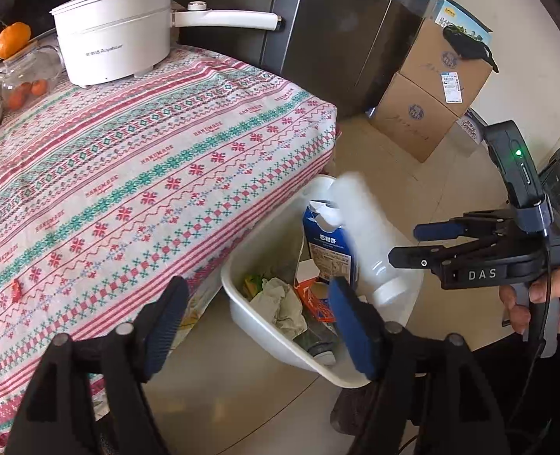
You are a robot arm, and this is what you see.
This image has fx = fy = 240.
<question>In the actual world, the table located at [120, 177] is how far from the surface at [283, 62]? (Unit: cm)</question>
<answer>40.9 centimetres</answer>
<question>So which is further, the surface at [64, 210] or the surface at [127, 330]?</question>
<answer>the surface at [64, 210]</answer>
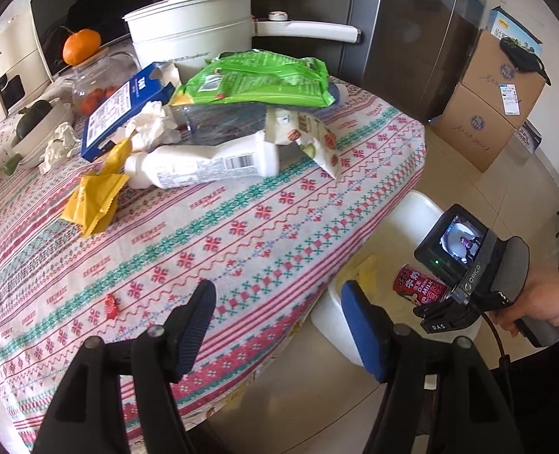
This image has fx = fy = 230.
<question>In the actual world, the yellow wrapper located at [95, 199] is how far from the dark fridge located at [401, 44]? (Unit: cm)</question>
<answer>64.3 centimetres</answer>
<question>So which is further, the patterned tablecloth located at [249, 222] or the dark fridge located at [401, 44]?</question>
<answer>the dark fridge</answer>
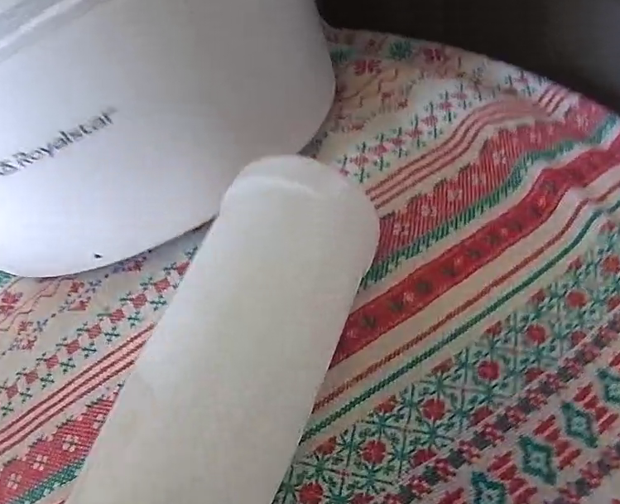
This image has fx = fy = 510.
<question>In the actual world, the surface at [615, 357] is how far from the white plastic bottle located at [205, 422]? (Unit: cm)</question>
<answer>12.7 centimetres</answer>
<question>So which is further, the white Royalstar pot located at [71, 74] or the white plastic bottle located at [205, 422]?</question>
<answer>the white Royalstar pot</answer>
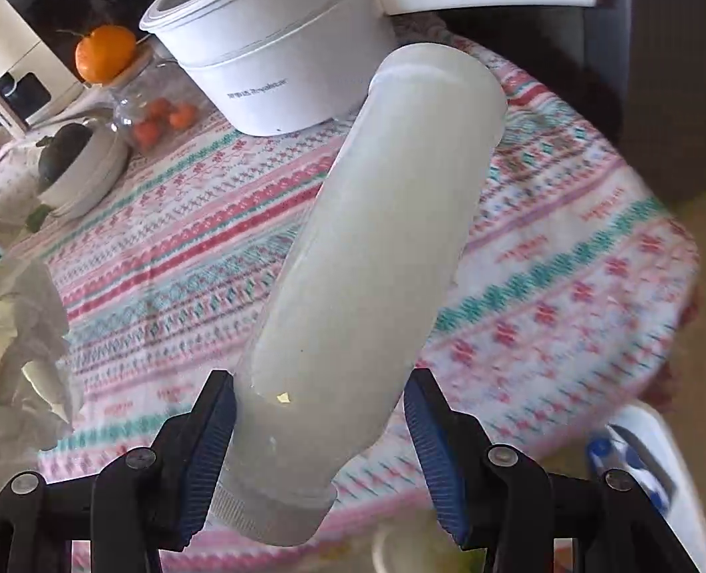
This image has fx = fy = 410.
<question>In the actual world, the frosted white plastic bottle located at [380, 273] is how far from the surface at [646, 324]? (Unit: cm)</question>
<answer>19.6 centimetres</answer>
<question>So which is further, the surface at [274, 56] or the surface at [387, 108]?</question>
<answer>the surface at [274, 56]</answer>
